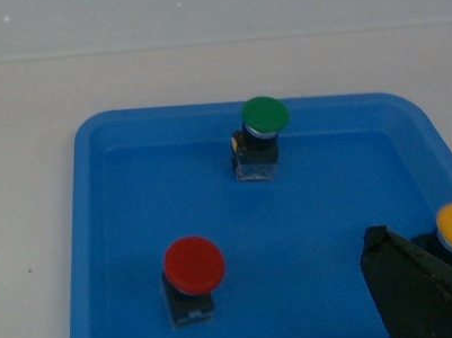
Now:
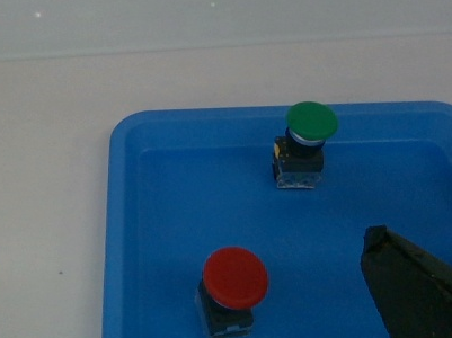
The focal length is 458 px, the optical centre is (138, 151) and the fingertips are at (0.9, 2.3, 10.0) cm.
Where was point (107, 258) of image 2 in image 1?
[73, 254]
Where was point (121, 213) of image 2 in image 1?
[86, 210]
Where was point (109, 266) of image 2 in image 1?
[76, 262]
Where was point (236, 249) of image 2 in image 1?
[194, 238]
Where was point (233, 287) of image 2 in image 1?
[192, 274]
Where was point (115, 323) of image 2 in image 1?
[82, 317]
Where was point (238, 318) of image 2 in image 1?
[199, 304]
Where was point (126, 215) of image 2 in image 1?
[91, 212]
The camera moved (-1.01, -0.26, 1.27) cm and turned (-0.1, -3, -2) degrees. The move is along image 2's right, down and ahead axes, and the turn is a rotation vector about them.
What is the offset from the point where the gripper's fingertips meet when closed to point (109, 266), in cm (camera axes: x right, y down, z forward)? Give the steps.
Same point in image 1: (76, 262)
Lens distortion: small
Corrected for the turn = (76, 262) rotated by (0.1, 3, 2) degrees = (96, 259)
Shift in x = 96 - 109 = -13 px
Pixels from centre = 96 - 138 = -42 px
Depth = (focal length * move right - pixels from centre * move ahead) / shift = (458 * (-1.01) - (-42) * 1.27) / (-13) = (-462.58 - (-53.34)) / (-13) = -409.24 / (-13) = 31.5 cm
Right of the camera = (x - centre x) * depth / focal length = (109 - 138) * 31.5 / 458 = -2.0 cm
Down from the camera = (y - centre y) * depth / focal length = (266 - 151) * 31.5 / 458 = 7.9 cm
Offset = (right, down, depth) - fingertips = (-2.0, 7.9, 31.5) - (0.9, 2.3, 10.0) = (-2.9, 5.6, 21.5) cm
Would closing now pinch that exact spot? no
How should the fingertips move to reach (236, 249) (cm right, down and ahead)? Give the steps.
Same point in image 1: (194, 238)
Lens distortion: small
Corrected for the turn = (194, 238) rotated by (0.1, 3, 2) degrees = (215, 240)
Shift in x = 215 - 236 = -21 px
Pixels from centre = 215 - 138 = 77 px
Depth = (focal length * move right - pixels from centre * move ahead) / shift = (458 * (-1.01) - 77 * 1.27) / (-21) = (-462.58 - 97.79) / (-21) = -560.37 / (-21) = 26.7 cm
Right of the camera = (x - centre x) * depth / focal length = (236 - 138) * 26.7 / 458 = 5.7 cm
Down from the camera = (y - centre y) * depth / focal length = (249 - 151) * 26.7 / 458 = 5.7 cm
Offset = (right, down, depth) - fingertips = (5.7, 5.7, 26.7) - (0.9, 2.3, 10.0) = (4.8, 3.4, 16.7) cm
Would closing now pinch that exact spot? no
